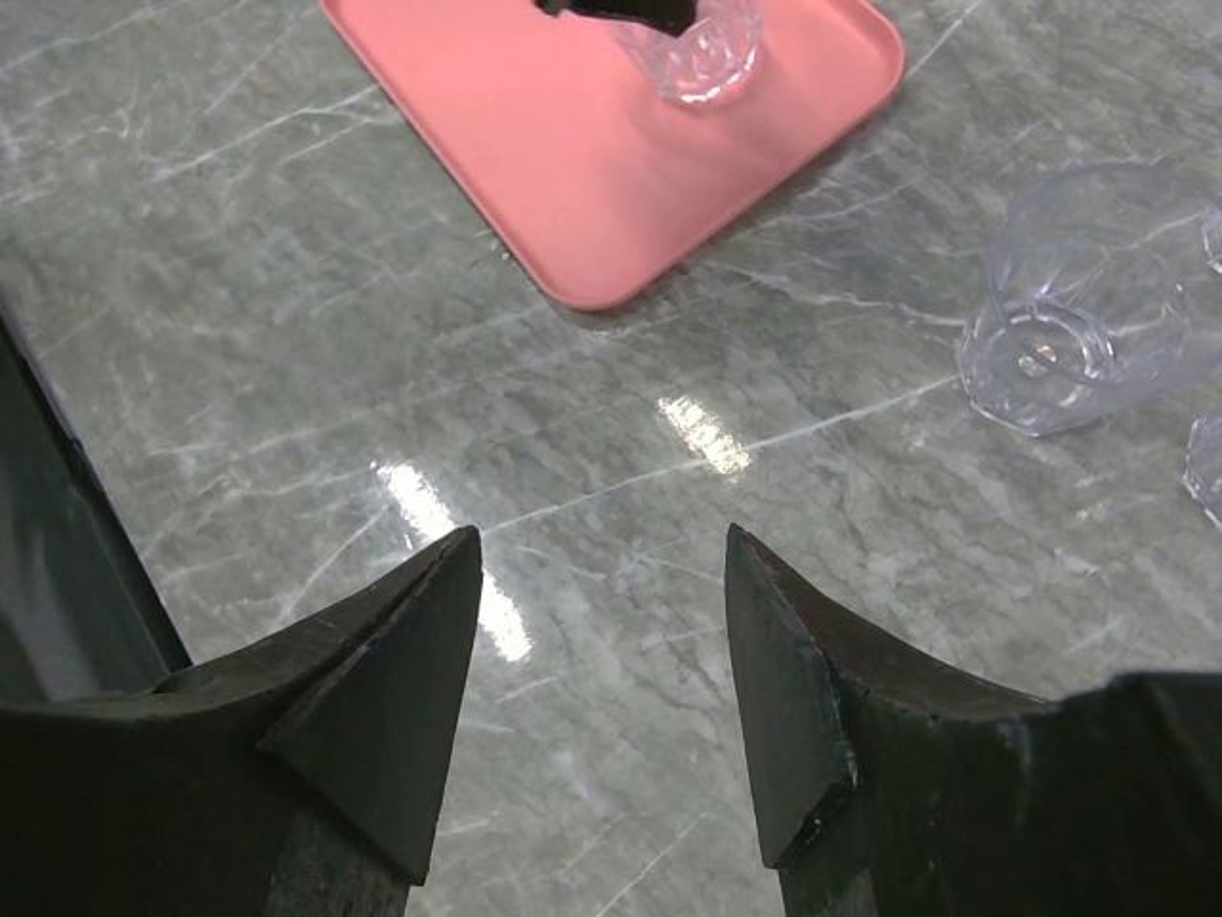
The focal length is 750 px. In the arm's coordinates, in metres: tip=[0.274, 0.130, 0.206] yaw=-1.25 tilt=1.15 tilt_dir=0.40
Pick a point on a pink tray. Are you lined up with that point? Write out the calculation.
Pink tray: at (600, 180)
Going straight down, the gripper lands at: (700, 610)
Offset right in the image ≈ -0.047 m
Offset up in the image ≈ 0.222 m
Image right, in the arm's axes = (cos(yaw), sin(yaw)) = (cos(-1.25), sin(-1.25)) = (0.315, -0.949)
Image up, in the arm's axes = (-sin(yaw), cos(yaw)) = (0.949, 0.315)
Move = offset right × image right + offset up × image up = -0.047 × (0.315, -0.949) + 0.222 × (0.949, 0.315) = (0.196, 0.115) m
Target = tip + move = (0.274, 0.130) + (0.196, 0.115) = (0.470, 0.245) m
Length of the move = √(0.196² + 0.115²) = 0.227 m
Lined up (within 0.02 m)? 0.227 ≥ 0.02, so no
